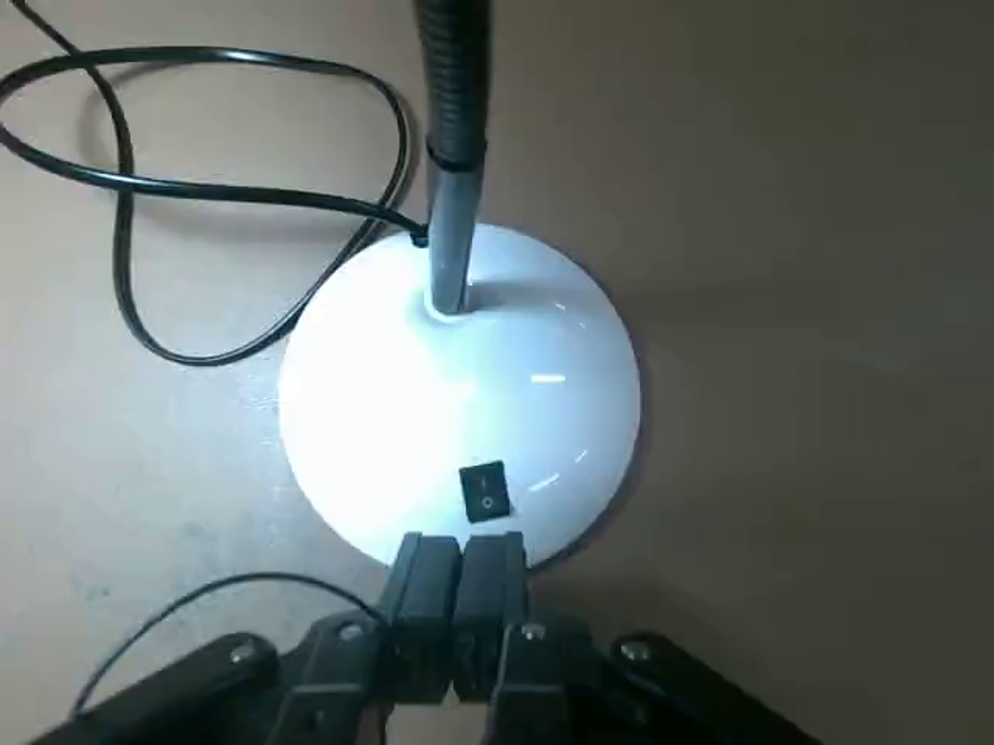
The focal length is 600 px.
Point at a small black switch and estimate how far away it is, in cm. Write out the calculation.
Position in the image: (485, 491)
Opposite edges: (480, 465), (489, 519)
Size in pixels = √((489 − 480)² + (519 − 465)²) = 55 px
Physical size ≈ 1.9 cm
Depth = focal length × physical size / size in pixels = 600 × 1.9 / 55 = 20.7 cm
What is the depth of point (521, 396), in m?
0.228
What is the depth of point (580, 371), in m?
0.233
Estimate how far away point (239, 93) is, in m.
0.251
